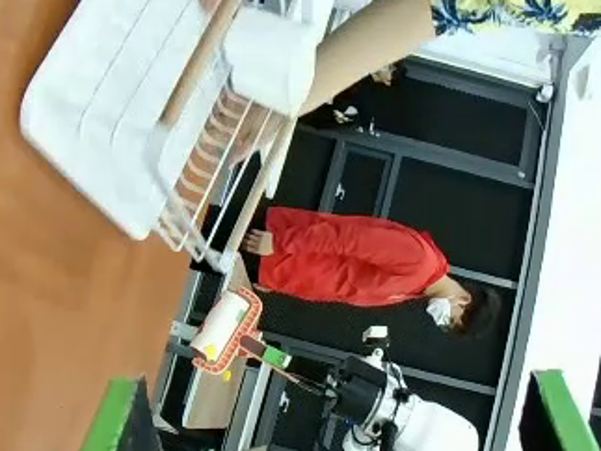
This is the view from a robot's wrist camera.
1. Tell me the distance from the camera to pixel x=147, y=341. In meters, please.
1.07 m.
2. Tell me the distance from the camera to pixel x=536, y=88. In meters, please.
3.89 m.
3. Tell me the distance from the camera to pixel x=562, y=299. In meters, please.
3.43 m.
